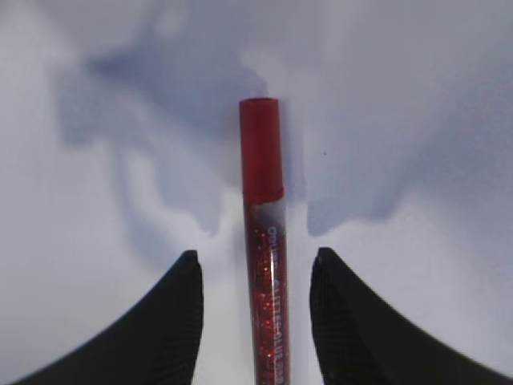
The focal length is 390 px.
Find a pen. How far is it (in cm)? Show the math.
Pixel: (264, 241)
Edge pixels: (246, 242), (286, 240)
Span in the image = √((286 - 246)² + (242 - 240)²) = 40 px
True span ≈ 1.4 cm
Depth = focal length · true span / span in the image = 390 · 1.4 / 40 = 13.7 cm
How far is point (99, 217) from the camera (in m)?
0.15
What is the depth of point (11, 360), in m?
0.18
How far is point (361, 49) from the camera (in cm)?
12.4
